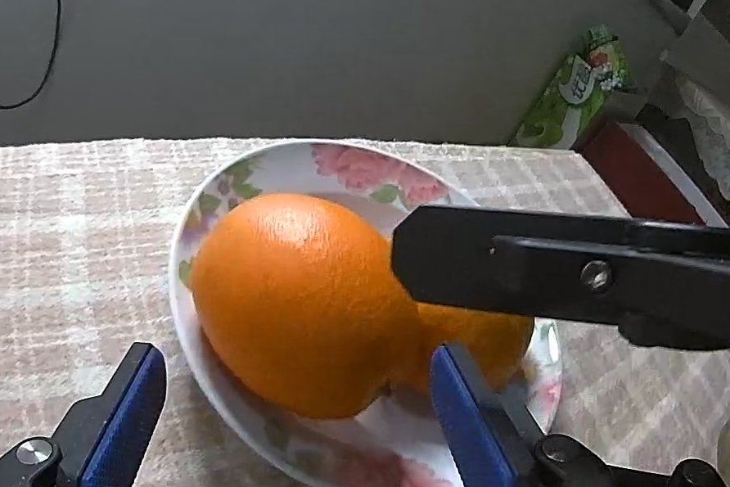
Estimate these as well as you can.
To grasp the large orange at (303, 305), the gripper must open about 7 centimetres.
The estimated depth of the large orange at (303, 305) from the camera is 13 centimetres.
